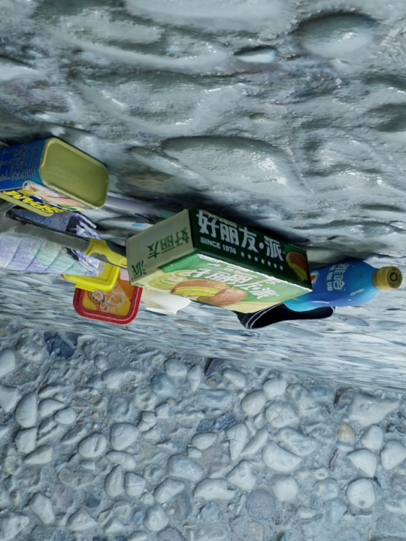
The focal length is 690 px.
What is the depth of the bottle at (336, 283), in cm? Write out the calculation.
Opposite edges: (286, 300), (391, 290)
Actual size ≈ 14.8 cm
Apparent size = √((391 − 286)² + (300 − 290)²) = 105 px
Depth = focal length × actual size ÷ apparent size = 690 × 14.8 ÷ 105 = 97.3 cm
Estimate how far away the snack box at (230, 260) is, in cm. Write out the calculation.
Opposite edges: (126, 240), (311, 290)
Actual size ≈ 24.3 cm
Apparent size = √((311 − 126)² + (290 − 240)²) = 192 px
Depth = focal length × actual size ÷ apparent size = 690 × 24.3 ÷ 192 = 87.3 cm
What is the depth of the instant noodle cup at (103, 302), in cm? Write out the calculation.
Opposite edges: (73, 294), (141, 294)
Actual size ≈ 12.3 cm
Apparent size = 141 − 73 = 68 px
Depth = focal length × actual size ÷ apparent size = 690 × 12.3 ÷ 68 = 124.8 cm
